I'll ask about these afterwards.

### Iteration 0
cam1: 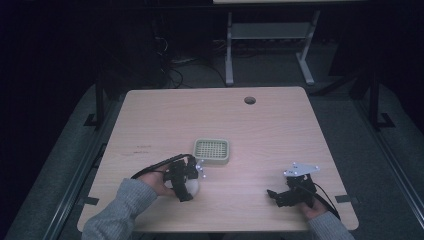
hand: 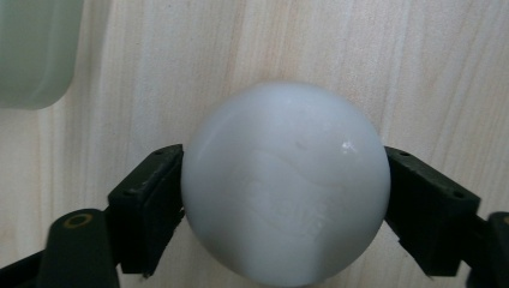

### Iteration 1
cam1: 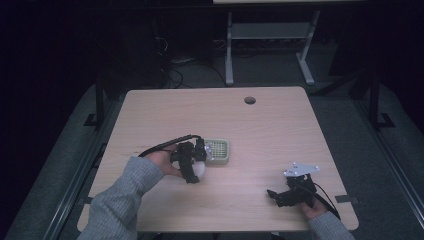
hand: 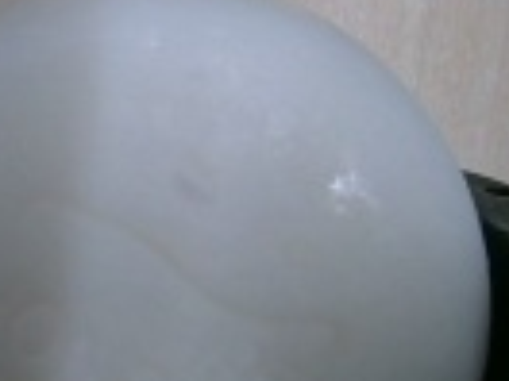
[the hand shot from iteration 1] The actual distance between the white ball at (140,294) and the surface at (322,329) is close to 0.015m.
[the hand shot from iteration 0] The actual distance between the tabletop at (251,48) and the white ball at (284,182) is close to 0.061m.
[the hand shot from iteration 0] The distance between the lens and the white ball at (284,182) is 0.069m.
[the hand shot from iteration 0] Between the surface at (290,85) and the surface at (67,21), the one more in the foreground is the surface at (290,85).
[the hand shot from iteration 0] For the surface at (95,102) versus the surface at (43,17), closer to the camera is the surface at (43,17).
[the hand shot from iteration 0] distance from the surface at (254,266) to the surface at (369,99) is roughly 0.079m
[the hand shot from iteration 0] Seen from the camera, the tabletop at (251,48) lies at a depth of 0.104m.
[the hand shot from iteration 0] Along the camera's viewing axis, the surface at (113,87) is 0.107m out.
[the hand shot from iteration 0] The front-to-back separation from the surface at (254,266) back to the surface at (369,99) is 0.034m.
